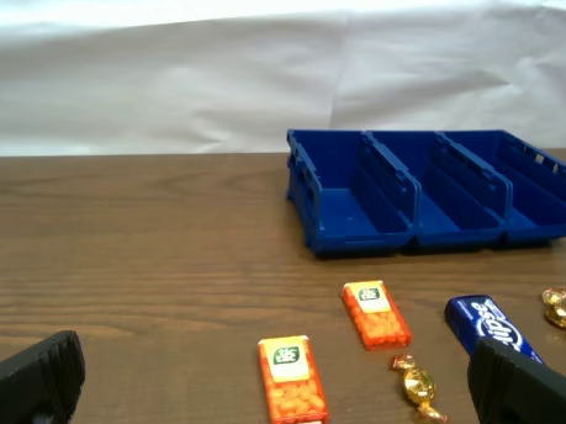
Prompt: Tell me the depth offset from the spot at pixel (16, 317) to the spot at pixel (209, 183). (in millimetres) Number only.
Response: 225

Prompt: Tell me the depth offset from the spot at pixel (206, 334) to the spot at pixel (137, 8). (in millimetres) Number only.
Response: 184

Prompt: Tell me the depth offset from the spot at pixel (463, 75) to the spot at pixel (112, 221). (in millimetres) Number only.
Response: -181

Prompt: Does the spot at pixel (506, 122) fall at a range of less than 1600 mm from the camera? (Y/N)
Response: Y

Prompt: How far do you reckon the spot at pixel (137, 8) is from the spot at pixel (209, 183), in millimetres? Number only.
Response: 241

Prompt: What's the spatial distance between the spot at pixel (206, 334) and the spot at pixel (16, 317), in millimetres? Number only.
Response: 156

